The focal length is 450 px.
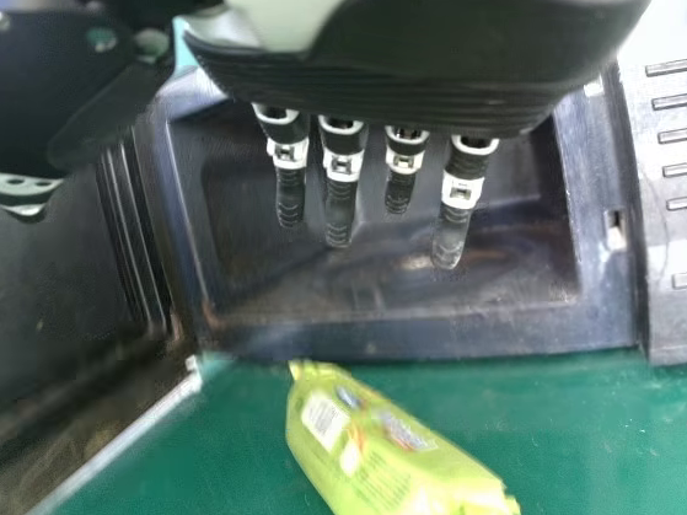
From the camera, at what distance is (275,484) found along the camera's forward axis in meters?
0.23

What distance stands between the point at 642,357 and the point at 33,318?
1.307 ft

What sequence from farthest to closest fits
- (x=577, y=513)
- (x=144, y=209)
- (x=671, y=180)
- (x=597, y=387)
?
(x=144, y=209), (x=597, y=387), (x=671, y=180), (x=577, y=513)

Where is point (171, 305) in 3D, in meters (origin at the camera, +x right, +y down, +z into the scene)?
(-0.146, 0.042, 0.366)

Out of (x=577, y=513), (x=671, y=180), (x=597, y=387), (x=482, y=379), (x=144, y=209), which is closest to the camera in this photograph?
(x=577, y=513)

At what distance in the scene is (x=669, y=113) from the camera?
0.18 metres

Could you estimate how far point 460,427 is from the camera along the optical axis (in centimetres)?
24.3

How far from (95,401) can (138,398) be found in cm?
3.8

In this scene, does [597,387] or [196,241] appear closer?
[597,387]

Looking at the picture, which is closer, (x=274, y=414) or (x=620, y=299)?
(x=620, y=299)

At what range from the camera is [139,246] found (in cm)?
34.2

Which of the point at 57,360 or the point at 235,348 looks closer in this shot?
the point at 57,360

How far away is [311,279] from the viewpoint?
39.7 centimetres

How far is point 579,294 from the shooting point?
0.852 ft

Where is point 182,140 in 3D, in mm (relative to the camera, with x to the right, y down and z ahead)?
(-140, -98, 365)

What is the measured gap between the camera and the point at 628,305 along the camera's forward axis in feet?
0.80

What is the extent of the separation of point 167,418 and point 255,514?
0.14m

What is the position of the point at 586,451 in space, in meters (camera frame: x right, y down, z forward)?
(0.117, 0.099, 0.189)

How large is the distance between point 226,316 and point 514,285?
0.794ft

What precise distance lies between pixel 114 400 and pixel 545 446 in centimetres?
28.3

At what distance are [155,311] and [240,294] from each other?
0.09 meters

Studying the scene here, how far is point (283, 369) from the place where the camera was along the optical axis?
14.72 inches

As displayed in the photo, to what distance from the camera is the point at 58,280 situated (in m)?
0.28
